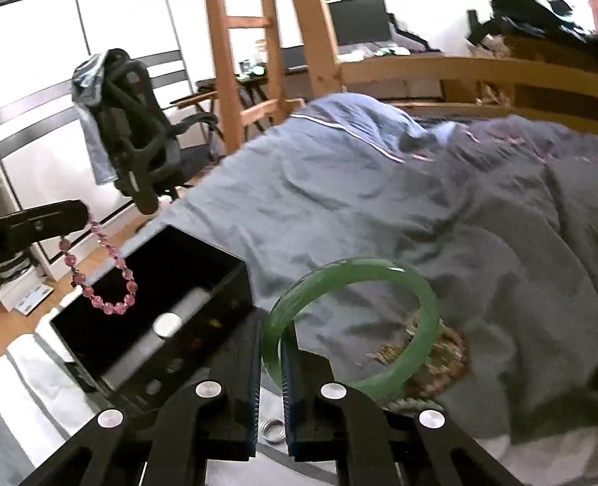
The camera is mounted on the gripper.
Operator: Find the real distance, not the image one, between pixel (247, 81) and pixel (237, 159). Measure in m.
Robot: ~1.496 metres.
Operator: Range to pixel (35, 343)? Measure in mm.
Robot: ~248 millimetres.
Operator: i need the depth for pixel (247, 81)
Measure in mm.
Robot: ~1741 millimetres.
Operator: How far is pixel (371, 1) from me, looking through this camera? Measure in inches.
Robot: ~57.4 inches.
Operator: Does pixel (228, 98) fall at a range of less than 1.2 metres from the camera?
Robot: Yes.
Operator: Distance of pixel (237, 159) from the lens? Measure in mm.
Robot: ~524 millimetres.
